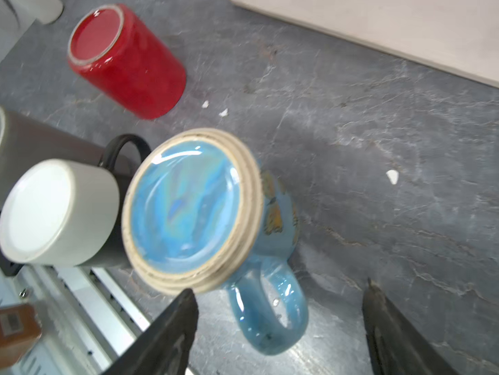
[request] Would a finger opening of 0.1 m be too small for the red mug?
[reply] no
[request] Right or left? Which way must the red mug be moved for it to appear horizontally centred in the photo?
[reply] right
